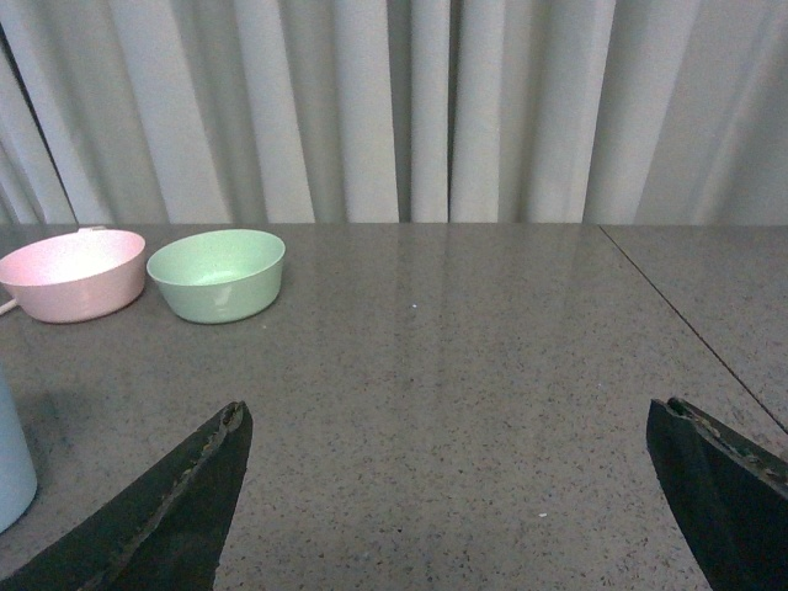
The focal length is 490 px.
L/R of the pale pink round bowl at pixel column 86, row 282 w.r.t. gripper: left
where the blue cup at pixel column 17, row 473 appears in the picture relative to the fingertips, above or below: below
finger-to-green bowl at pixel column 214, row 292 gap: 13.2 inches
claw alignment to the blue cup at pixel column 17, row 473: left by 7.9 inches and down by 5.1 inches
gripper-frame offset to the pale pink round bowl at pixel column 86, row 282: left by 10.5 inches, down by 4.8 inches and forward by 11.2 inches
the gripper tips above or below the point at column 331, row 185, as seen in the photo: below
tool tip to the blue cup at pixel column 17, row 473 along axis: 3.7 inches
